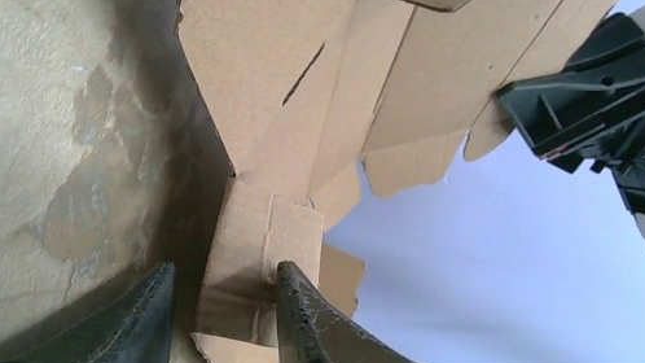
Q1. Estimate how much forward motion is left before the fingertips come level with the cardboard at (374,47). (Unit: inches)
A1. 4.9 inches

Q2. Is the cardboard at (374,47) left or right of the gripper, and by how much in inches?
A2. 2.6 inches to the right

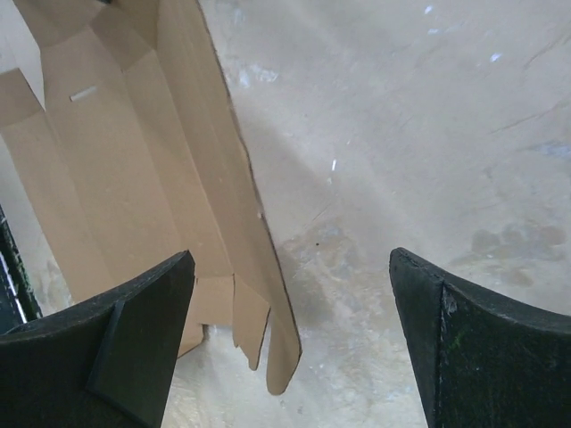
Q3. Estimate how much forward motion is left before the fingertips come level with the cardboard at (131,162). (Unit: inches)
A3. 5.6 inches

Q4. Is the cardboard at (131,162) left or right of the gripper, and by how much in inches?
A4. 5.3 inches to the left

